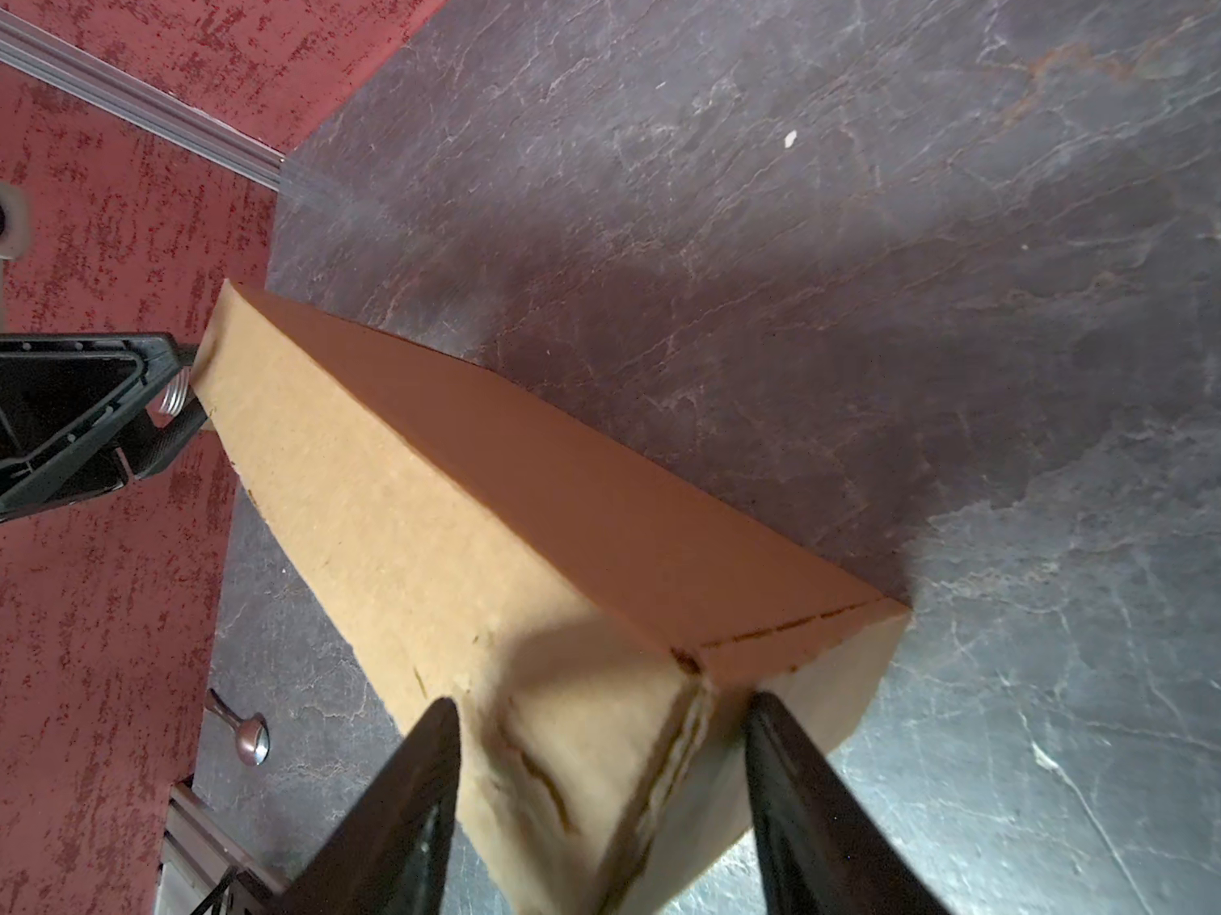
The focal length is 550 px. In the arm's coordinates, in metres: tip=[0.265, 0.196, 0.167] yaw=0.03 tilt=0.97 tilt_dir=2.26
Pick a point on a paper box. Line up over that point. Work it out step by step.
Paper box: pixel (526, 577)
Going straight down, the gripper lands at: (588, 726)
Error right in the image ≈ -0.010 m
Error up in the image ≈ 0.023 m
Image right, in the arm's axes = (cos(yaw), sin(yaw)) = (cos(0.03), sin(0.03)) = (1.000, 0.030)
Image up, in the arm's axes = (-sin(yaw), cos(yaw)) = (-0.030, 1.000)
Move = error right × image right + error up × image up = -0.010 × (1.000, 0.030) + 0.023 × (-0.030, 1.000) = (-0.011, 0.023) m
Goal = tip + move = (0.265, 0.196) + (-0.011, 0.023) = (0.254, 0.219) m
Length of the move = √((-0.011)² + 0.023²) = 0.025 m
Already lined up (within 0.02 m)? 0.025 ≥ 0.02, so no
